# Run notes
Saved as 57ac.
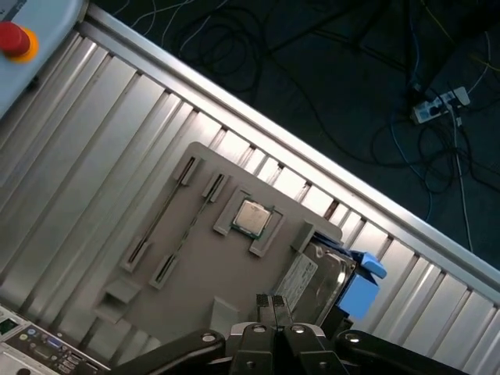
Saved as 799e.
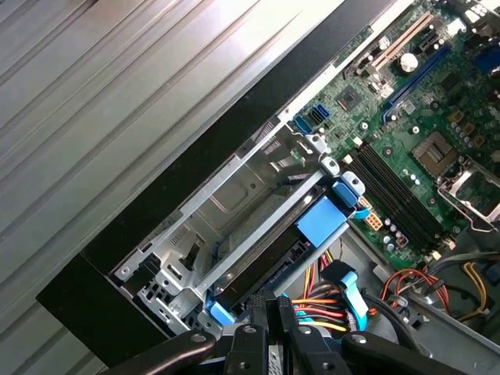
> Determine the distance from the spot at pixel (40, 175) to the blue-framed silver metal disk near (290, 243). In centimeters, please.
Around 29.4 centimeters.
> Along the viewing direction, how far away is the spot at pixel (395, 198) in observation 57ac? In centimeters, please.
It's 122.3 centimeters away.
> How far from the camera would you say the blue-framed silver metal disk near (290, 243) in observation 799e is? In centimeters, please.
It's 19.6 centimeters away.
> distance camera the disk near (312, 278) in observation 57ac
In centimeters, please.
25.9 centimeters from the camera.
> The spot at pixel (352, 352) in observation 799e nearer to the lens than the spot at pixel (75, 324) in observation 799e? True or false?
True.
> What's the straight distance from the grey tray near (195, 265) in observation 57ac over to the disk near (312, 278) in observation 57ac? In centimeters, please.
Around 14.7 centimeters, point to point.
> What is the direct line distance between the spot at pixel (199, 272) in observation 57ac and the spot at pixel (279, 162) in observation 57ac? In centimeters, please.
Approximately 15.8 centimeters.
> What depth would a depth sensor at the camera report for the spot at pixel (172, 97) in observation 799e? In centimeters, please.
About 34.2 centimeters.
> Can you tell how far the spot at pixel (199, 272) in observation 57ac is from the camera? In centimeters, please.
35.2 centimeters, roughly.
